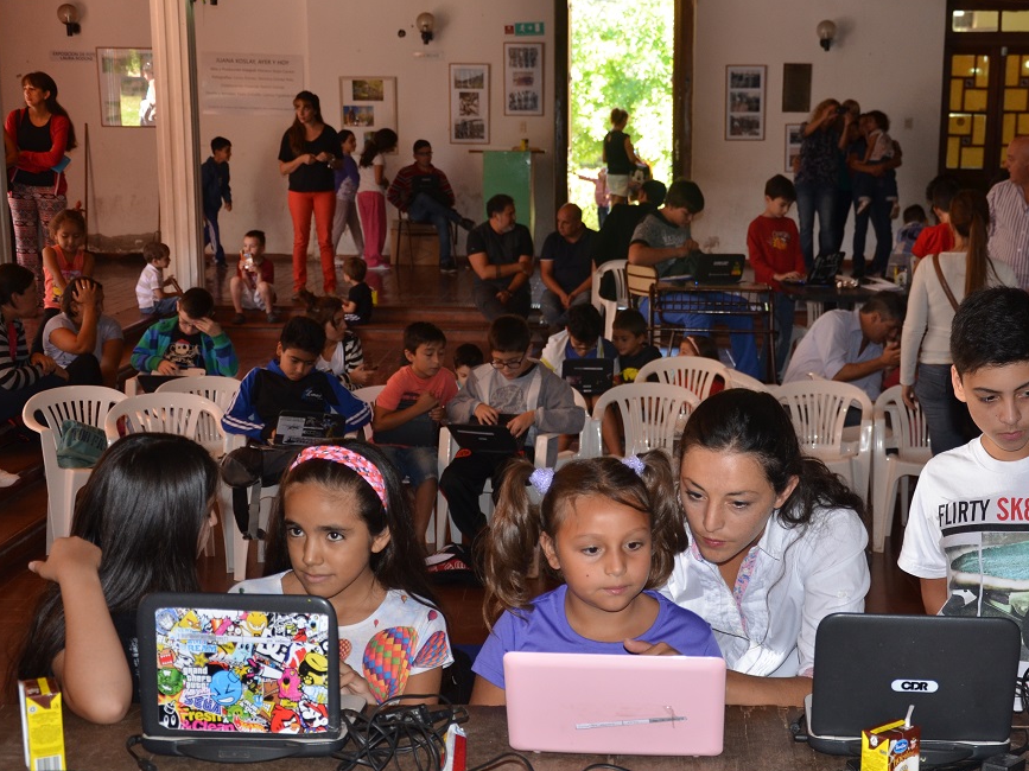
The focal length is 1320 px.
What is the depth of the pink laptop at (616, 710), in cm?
186.0
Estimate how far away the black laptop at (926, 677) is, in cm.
183.4
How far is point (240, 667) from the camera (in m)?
1.856
